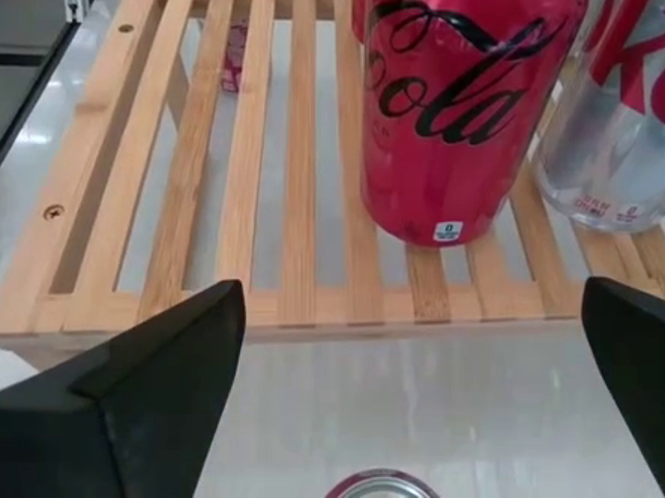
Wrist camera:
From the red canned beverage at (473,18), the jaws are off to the left as seen in the photo.
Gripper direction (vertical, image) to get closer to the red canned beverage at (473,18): up.
